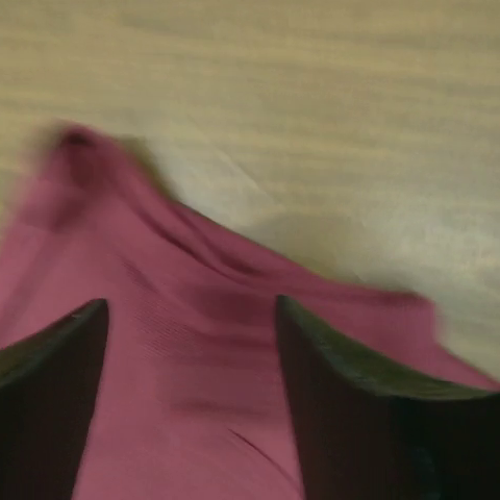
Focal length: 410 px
How far from the tips of my gripper is the maroon cloth at column 193, row 424?
Options: 0.021 m | 0.110 m | 0.063 m | 0.036 m
0.110 m

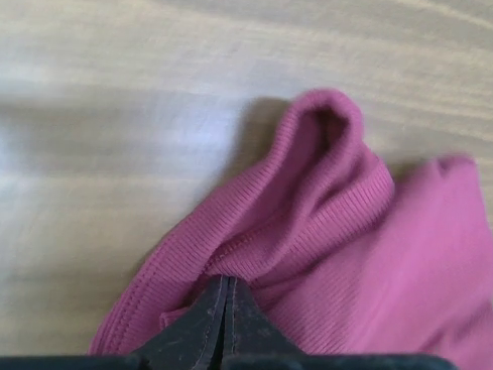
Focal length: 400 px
How far from the tips of my gripper is the ribbed cloth at column 359, row 262?
Options: 0.026 m | 0.007 m | 0.013 m | 0.051 m
0.051 m

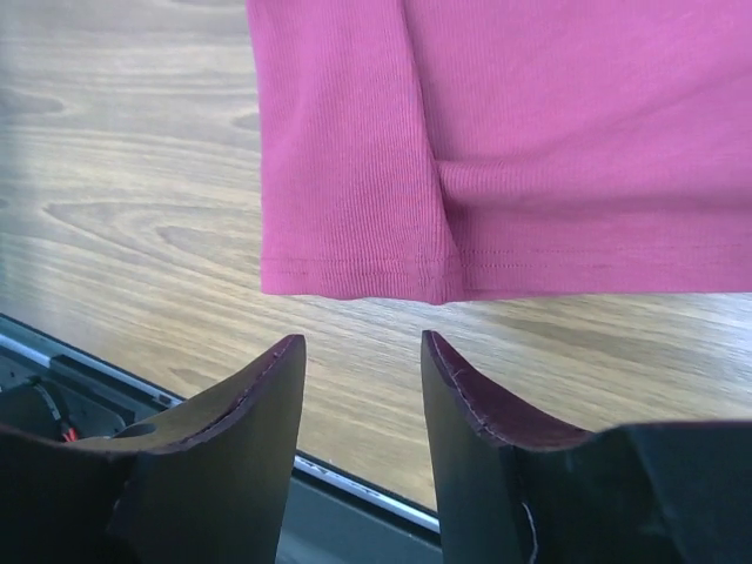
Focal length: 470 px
How far from the tips of my gripper is the ribbed cloth at column 463, row 149?
Options: 0.150 m | 0.059 m | 0.094 m | 0.240 m
0.094 m

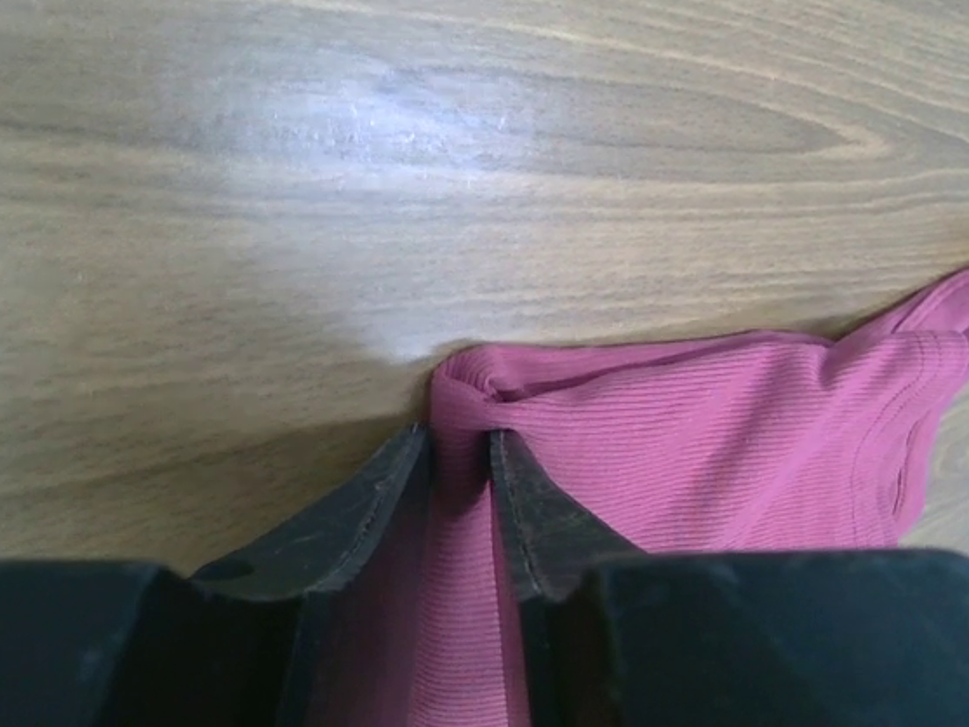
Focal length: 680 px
How far from the tips of my gripper is the red cloth at column 755, row 440?
Options: 0.102 m | 0.144 m
0.102 m

